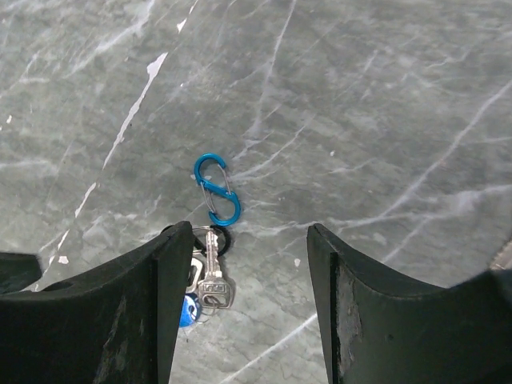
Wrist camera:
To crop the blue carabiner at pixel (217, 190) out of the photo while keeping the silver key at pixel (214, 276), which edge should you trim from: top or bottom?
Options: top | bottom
top
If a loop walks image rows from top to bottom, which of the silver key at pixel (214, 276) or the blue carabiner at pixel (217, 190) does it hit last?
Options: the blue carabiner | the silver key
the silver key
